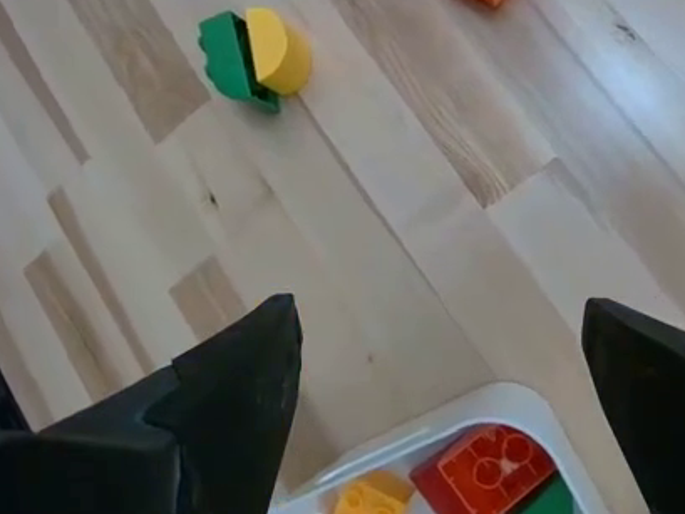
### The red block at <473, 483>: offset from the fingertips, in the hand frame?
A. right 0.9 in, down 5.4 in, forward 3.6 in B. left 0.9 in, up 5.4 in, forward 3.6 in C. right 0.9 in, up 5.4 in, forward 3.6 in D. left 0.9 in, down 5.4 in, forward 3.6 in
A

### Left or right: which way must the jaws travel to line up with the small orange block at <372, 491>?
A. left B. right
A

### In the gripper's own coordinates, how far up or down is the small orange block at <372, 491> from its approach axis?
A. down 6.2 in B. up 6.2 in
A

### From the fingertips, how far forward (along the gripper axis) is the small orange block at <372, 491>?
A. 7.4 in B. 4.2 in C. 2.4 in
B

